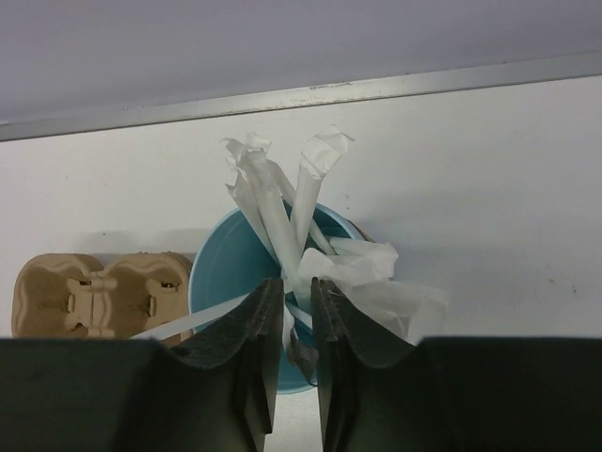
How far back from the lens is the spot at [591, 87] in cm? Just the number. 30.0
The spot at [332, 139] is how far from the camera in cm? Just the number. 15.2
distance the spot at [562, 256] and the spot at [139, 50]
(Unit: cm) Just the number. 39.7
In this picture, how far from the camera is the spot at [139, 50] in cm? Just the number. 32.8
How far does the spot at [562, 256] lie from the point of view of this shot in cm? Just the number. 29.1
